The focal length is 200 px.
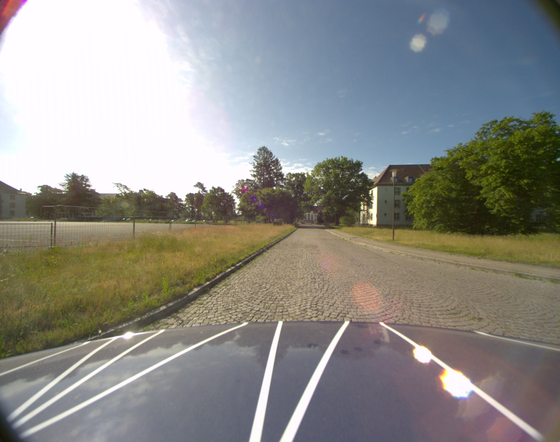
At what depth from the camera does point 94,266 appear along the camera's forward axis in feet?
17.3

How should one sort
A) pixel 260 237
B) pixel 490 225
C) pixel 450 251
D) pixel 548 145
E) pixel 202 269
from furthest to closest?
pixel 490 225 → pixel 548 145 → pixel 260 237 → pixel 450 251 → pixel 202 269

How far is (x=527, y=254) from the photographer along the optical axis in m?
8.07

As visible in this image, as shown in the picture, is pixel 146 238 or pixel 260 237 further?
pixel 260 237

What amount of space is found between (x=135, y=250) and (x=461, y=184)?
102 feet

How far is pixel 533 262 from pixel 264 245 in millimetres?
11430

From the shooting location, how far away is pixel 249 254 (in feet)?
30.0

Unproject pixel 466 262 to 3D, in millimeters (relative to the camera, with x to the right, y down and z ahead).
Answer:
(7705, 1639, 8174)

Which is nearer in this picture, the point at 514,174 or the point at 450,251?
the point at 450,251

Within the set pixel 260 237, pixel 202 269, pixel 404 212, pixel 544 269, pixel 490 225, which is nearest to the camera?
pixel 202 269

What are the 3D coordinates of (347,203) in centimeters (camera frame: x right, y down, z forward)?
(1717, -520, 5121)

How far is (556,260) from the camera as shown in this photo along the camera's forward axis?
274 inches

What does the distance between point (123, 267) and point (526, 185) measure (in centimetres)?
2594

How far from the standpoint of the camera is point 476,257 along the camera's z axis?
8.50 meters

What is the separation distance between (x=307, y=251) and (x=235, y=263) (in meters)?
4.98

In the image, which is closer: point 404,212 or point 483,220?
point 483,220

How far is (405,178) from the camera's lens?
180 ft

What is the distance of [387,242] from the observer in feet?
47.6

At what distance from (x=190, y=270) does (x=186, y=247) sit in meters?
3.41

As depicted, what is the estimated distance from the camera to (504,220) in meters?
19.1

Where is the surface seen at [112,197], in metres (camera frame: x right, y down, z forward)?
(-68.25, -10.33, 79.61)

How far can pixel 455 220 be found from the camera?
22.2 meters

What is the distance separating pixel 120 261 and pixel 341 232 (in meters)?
28.8
